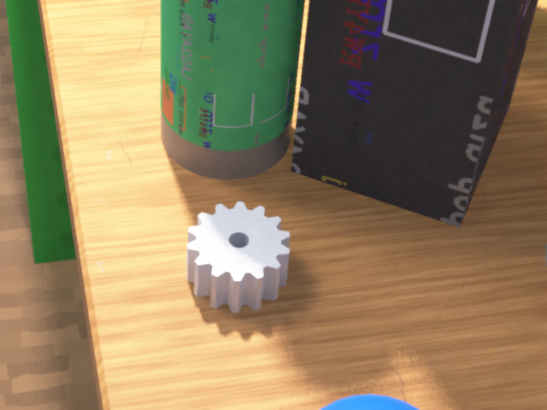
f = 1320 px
[INFO] the point at (348, 175) camera distance: 46.8 cm
[INFO] the point at (272, 400) z distance from camera: 41.3 cm
[INFO] the point at (379, 313) distance to camera: 43.8 cm
[INFO] camera depth of the gear @ (238, 256): 42.9 cm
[INFO] direct distance the point at (348, 175)–the gear @ (238, 256): 6.1 cm
[INFO] the point at (249, 216) z distance from camera: 44.1 cm
[INFO] lens-to-point at (175, 40) distance: 43.7 cm
[INFO] the point at (291, 56) depth (from camera): 44.6 cm
